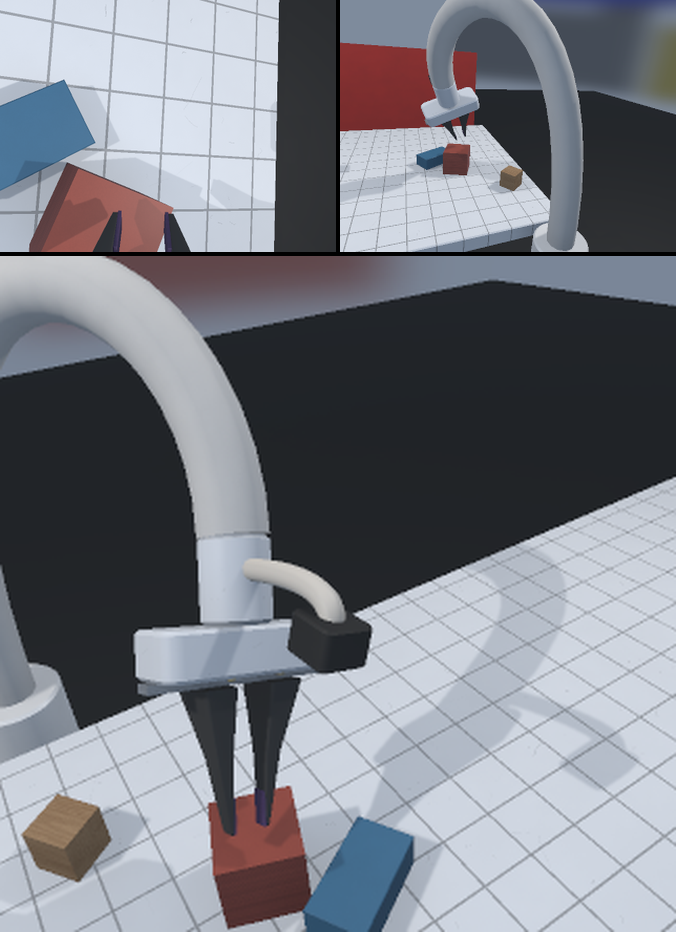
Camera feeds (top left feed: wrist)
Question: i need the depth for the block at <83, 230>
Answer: About 144 millimetres

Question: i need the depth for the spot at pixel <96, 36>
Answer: About 213 millimetres

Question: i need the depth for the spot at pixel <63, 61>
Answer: About 201 millimetres

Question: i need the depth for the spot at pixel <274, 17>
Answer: About 288 millimetres

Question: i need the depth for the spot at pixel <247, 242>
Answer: About 259 millimetres

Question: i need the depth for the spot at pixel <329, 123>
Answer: About 1239 millimetres

